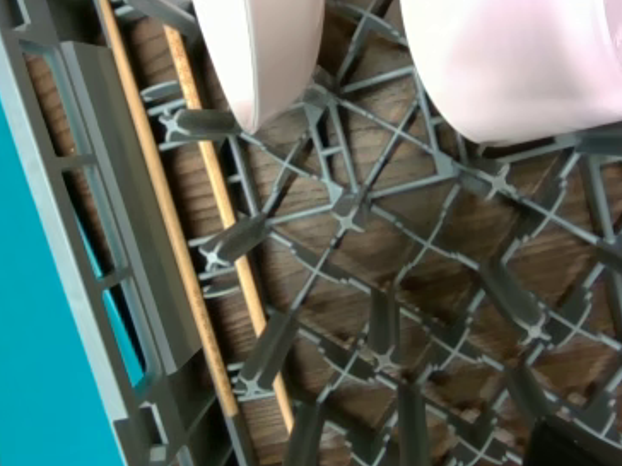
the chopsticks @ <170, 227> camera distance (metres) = 0.282
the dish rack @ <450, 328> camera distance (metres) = 0.285
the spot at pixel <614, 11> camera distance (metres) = 0.158
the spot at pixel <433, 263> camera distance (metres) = 0.288
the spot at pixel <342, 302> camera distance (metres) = 0.299
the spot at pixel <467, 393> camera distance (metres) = 0.298
